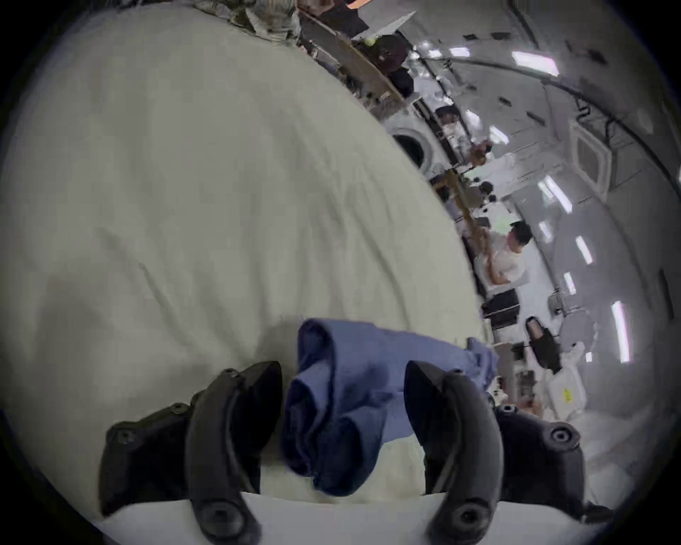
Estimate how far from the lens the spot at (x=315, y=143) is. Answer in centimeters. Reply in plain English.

About 19.0 cm from the camera.

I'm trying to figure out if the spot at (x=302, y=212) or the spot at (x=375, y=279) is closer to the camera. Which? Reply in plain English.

The spot at (x=302, y=212) is in front.

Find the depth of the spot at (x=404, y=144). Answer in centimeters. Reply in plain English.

Maybe 115.7 cm.

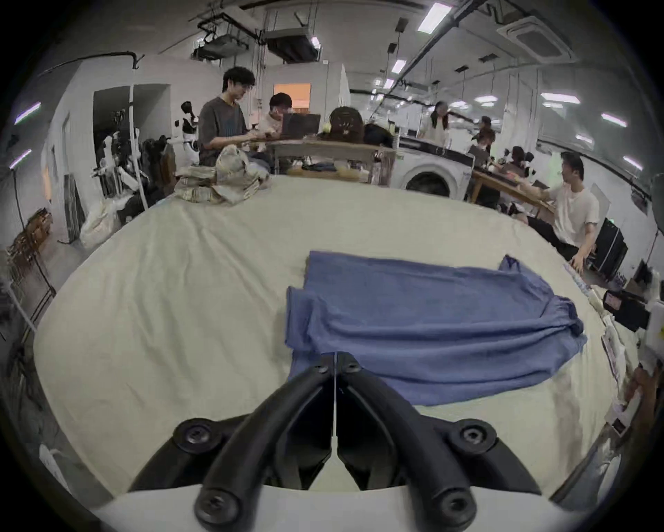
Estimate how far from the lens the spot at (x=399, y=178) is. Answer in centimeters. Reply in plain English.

About 119.6 cm from the camera.

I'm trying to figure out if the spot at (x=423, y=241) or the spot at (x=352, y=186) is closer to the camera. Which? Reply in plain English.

The spot at (x=423, y=241) is in front.

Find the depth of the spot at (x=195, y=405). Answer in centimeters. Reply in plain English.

Maybe 13.6 cm.

